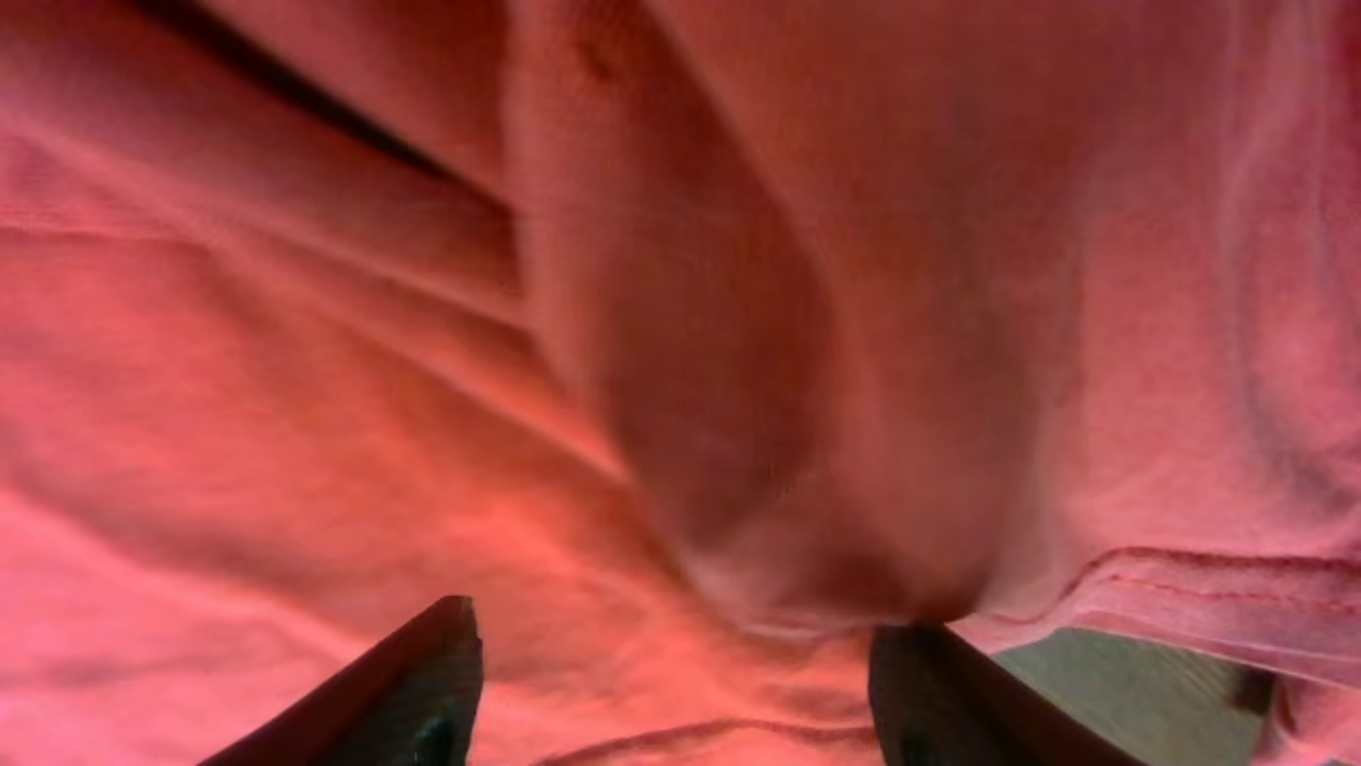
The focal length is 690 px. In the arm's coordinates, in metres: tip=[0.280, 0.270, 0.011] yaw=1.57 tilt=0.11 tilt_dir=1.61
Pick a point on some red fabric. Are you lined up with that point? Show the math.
Red fabric: pixel (413, 413)
Spot straight below the gripper: (660, 543)
Error right in the image ≈ -0.036 m
Error up in the image ≈ 0.024 m
Image right, in the arm's axes = (cos(yaw), sin(yaw)) = (cos(1.57), sin(1.57)) = (0.001, 1.000)
Image up, in the arm's axes = (-sin(yaw), cos(yaw)) = (-1.000, 0.001)
Move = error right * image right + error up * image up = -0.036 * (0.001, 1.000) + 0.024 * (-1.000, 0.001) = (-0.024, -0.036) m
Goal = tip + move = (0.280, 0.270) + (-0.024, -0.036) = (0.256, 0.234) m
Distance to move = sqrt((-0.024)^2 + (-0.036)^2) = 0.043 m
Lined up (within 0.02 m)? 0.043 >= 0.02, so no
